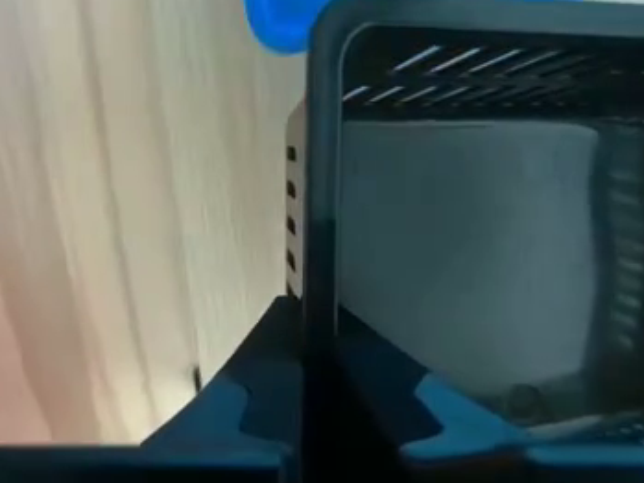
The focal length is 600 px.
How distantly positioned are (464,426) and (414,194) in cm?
10.5

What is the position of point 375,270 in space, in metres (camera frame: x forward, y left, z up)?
(0.162, -0.014, -0.007)

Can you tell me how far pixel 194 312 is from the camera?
25.0 cm

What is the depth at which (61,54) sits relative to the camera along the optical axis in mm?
203

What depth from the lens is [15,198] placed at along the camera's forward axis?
0.704 feet

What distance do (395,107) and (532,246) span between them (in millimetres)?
59

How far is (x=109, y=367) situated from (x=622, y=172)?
0.202 metres

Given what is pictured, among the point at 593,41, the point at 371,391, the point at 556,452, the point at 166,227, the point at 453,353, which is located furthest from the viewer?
the point at 166,227

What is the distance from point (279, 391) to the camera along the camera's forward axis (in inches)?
2.75

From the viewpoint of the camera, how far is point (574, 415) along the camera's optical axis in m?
0.190

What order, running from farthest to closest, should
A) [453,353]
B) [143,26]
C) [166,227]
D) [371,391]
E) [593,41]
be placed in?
[166,227] → [143,26] → [453,353] → [593,41] → [371,391]

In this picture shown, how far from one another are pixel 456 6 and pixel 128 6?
0.156 meters

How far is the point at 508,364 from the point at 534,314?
0.016 meters

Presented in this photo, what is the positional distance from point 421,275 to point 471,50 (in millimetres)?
78

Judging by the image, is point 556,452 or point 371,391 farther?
point 371,391

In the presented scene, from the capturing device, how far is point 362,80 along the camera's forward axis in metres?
0.120

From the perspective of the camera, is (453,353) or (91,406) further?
(91,406)

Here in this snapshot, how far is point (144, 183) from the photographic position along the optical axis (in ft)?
0.742

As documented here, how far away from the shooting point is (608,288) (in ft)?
0.618

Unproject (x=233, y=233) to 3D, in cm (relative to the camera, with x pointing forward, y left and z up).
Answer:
(24.3, 3.7, 0.3)

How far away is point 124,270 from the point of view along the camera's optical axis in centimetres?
23.5

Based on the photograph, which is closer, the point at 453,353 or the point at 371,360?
the point at 371,360

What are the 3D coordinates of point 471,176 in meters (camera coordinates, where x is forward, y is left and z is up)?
(0.168, -0.040, 0.018)
